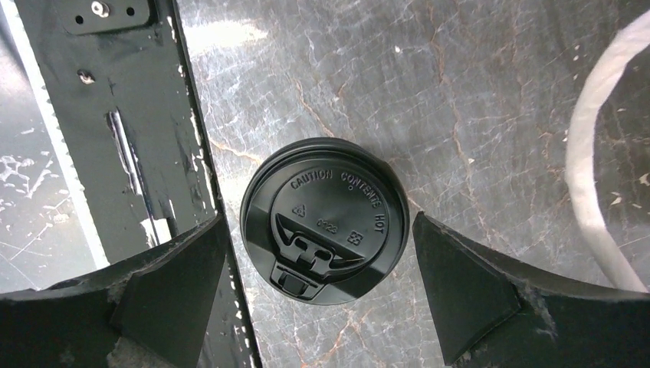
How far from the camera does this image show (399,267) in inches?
11.81

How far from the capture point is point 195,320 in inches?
4.46

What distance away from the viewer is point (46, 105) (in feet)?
0.887

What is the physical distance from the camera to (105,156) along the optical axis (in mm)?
280

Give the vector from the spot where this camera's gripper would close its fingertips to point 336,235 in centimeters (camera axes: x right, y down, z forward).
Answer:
(0.8, 0.9, 1.7)

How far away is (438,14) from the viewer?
0.241 m

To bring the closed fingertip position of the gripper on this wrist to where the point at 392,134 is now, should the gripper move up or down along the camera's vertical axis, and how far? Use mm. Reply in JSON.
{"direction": "up", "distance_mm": 58}

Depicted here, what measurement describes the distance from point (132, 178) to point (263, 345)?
203 mm

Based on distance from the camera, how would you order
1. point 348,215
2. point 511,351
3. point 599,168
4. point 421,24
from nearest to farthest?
point 511,351
point 348,215
point 421,24
point 599,168

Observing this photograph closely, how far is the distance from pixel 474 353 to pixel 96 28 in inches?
12.26

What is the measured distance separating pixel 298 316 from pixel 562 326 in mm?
289

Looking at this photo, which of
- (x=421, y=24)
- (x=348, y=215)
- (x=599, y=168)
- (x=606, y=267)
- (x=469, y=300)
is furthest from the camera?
(x=606, y=267)

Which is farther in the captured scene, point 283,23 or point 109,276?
point 283,23

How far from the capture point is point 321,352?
0.331m

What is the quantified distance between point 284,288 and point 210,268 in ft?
0.175

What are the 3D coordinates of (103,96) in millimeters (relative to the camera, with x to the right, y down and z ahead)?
(-178, -71, 266)

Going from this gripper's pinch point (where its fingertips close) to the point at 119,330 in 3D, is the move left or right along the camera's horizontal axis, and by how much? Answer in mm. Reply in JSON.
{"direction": "left", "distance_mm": 43}

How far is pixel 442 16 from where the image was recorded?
241 millimetres

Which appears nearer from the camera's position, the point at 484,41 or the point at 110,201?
the point at 484,41

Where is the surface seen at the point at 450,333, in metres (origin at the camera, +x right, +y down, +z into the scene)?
(0.042, 0.049, 0.109)

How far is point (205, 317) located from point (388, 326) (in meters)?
0.241

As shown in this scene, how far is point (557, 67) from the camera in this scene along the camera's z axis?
9.75 inches

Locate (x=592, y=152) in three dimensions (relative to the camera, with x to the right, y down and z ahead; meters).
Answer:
(0.216, -0.027, 0.264)

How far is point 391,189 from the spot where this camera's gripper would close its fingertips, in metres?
0.039

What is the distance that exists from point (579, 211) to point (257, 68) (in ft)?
0.957

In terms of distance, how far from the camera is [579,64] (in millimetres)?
246
